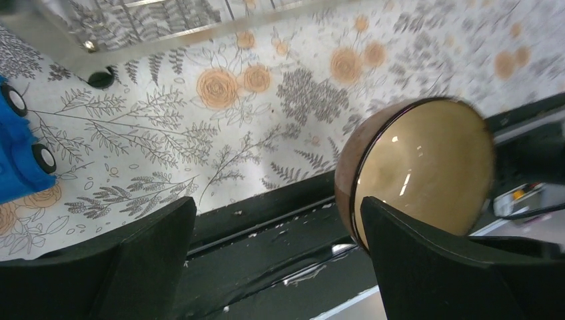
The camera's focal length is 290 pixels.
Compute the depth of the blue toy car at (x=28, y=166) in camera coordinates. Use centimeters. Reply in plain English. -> 20.9 cm from the camera.
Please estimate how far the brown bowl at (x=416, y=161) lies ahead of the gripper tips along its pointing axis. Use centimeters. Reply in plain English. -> That'd be 7.2 cm.
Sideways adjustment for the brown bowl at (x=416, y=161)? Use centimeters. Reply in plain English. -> 11.3 cm to the right.
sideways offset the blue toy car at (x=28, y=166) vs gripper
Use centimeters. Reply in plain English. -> Maybe 18.6 cm to the left.
